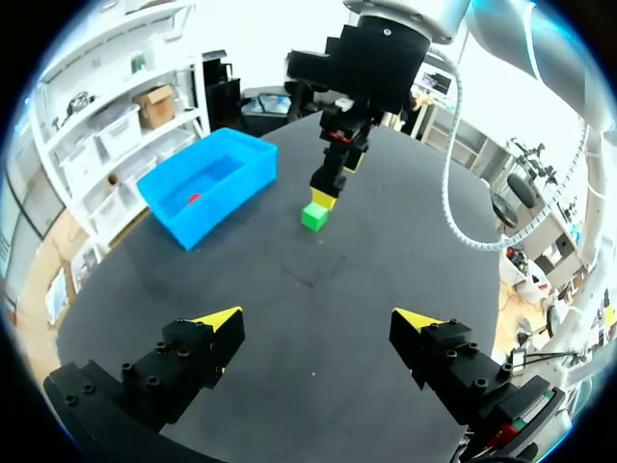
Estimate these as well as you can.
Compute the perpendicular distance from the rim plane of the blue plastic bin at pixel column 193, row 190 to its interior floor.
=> 69 mm
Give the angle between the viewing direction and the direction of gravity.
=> 38°
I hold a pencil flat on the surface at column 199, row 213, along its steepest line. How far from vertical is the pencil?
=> 4°
